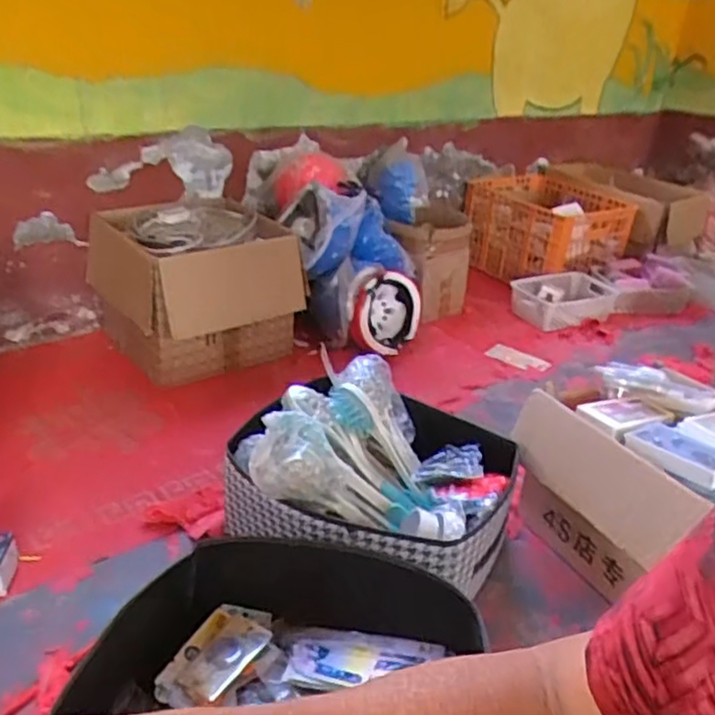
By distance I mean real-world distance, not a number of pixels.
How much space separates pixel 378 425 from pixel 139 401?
66.0 cm

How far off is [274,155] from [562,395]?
39.50 inches

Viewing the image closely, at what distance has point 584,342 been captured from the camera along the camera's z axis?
187.0 cm

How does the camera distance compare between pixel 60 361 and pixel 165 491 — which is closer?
pixel 165 491

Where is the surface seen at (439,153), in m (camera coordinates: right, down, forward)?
(0.278, -0.691, 2.251)

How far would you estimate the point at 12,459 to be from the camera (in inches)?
49.61

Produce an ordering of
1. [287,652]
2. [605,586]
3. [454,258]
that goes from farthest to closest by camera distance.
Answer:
[454,258] > [605,586] > [287,652]

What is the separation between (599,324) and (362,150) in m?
0.876

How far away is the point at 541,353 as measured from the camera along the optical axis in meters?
1.802

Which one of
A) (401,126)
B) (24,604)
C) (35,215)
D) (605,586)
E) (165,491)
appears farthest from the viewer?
(401,126)

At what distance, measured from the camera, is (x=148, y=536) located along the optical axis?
109.7 cm

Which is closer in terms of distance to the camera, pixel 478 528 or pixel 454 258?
pixel 478 528

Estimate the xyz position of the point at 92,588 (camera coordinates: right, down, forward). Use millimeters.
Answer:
(-395, 343, 988)

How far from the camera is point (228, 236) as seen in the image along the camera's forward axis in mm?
1499

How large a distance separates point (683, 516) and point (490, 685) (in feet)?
2.304

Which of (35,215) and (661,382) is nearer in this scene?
(661,382)

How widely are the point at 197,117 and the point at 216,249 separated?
0.340 meters

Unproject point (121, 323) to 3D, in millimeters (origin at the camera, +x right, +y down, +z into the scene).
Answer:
(-521, -76, 1467)

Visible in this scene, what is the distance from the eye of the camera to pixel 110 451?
1361 mm

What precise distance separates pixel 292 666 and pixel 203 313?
0.874m

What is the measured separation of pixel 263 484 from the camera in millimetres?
927

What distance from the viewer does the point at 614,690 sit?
0.914ft

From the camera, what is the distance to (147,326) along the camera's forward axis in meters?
1.405
